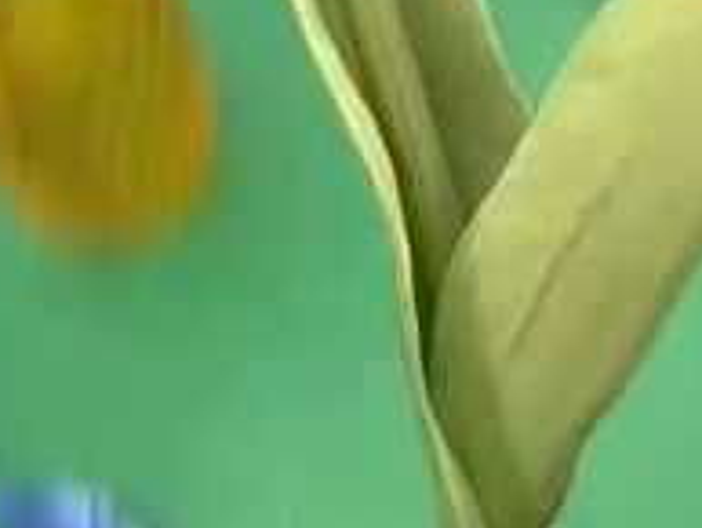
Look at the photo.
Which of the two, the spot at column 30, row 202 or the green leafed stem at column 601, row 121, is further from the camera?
The spot at column 30, row 202.
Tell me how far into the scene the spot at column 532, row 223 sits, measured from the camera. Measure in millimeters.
101 millimeters.
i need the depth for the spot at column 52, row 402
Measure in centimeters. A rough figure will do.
29 centimeters.
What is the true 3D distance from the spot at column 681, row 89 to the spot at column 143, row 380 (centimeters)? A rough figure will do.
21 centimeters.
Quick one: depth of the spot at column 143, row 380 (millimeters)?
293 millimeters.
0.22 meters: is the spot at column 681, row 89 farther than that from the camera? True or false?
False.
